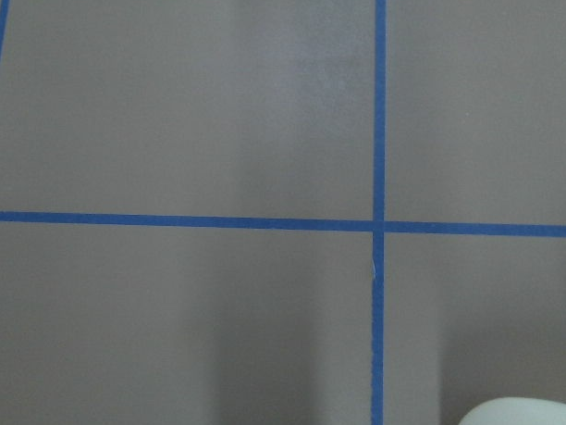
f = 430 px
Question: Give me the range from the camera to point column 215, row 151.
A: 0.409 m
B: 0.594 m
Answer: A

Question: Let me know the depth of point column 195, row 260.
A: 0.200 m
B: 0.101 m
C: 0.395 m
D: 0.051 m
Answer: C

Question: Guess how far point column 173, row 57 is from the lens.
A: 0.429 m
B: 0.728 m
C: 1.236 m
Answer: A

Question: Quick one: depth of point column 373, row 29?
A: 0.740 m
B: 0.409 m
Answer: B

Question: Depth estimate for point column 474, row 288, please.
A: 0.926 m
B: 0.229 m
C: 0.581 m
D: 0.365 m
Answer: D

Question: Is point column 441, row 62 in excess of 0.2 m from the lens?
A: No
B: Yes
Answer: B

